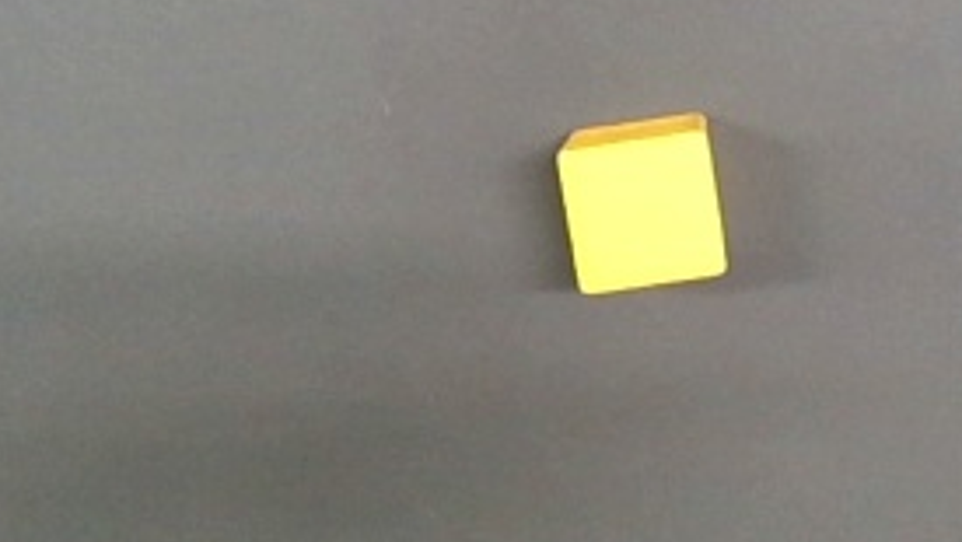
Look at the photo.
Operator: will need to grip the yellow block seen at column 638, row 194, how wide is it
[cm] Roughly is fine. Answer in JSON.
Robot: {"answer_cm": 5}
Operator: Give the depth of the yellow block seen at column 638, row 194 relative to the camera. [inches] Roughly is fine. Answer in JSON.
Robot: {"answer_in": 18}
